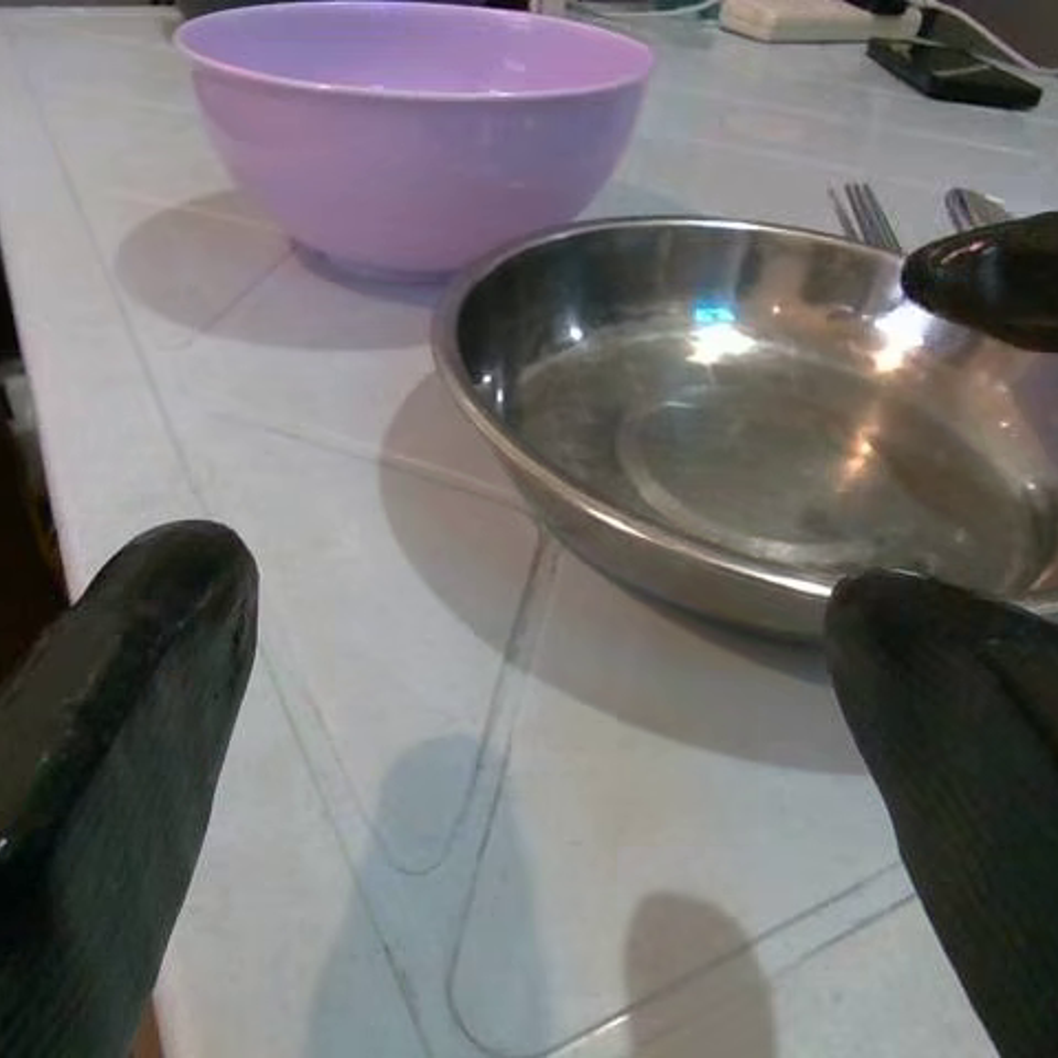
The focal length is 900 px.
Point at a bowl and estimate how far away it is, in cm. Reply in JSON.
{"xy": [411, 137], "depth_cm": 22.3}
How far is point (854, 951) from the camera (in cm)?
12.5
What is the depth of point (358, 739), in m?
0.148
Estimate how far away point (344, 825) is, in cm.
13.5
